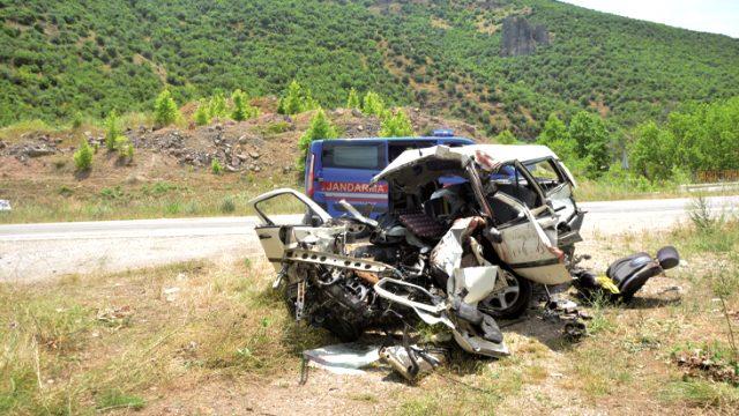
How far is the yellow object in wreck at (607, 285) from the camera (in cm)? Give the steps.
Endpoints: (595, 277), (620, 292)
Physical span: about 33.7 cm
Apparent span = sqrt((620 - 595)^2 + (292 - 277)^2) = 29 px
Focal length: about 600 px
Distance from the camera = focal length * physical span / apparent span = 600 * 33.7 / 29 = 697.2 cm
